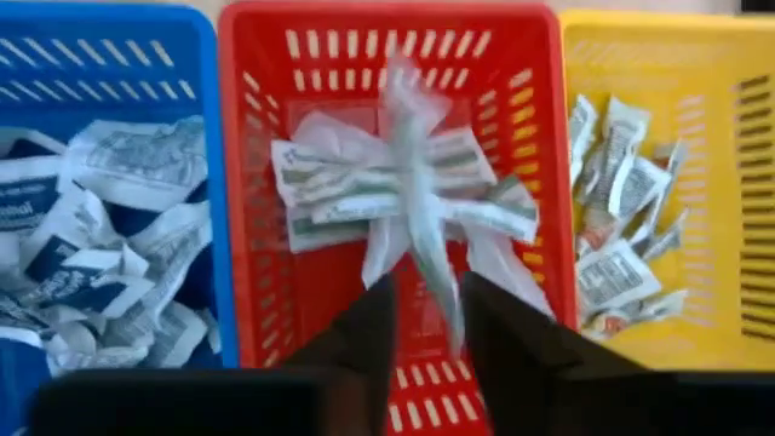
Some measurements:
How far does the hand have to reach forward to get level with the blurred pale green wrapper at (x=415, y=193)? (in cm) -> 4.4
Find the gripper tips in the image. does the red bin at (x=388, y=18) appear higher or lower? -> higher
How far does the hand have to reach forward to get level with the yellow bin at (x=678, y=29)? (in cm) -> 6.8
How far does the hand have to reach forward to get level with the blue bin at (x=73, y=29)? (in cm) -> 3.2
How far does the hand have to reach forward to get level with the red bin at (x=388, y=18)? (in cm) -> 4.9
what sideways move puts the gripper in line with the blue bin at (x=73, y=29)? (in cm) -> left: 10.4
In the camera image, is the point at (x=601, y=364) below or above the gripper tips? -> below
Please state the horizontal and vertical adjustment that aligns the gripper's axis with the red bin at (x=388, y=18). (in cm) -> left: 1.1, up: 7.3
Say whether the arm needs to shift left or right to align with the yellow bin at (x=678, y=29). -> right
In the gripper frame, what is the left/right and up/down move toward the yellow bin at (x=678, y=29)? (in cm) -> right: 9.9, up: 7.2
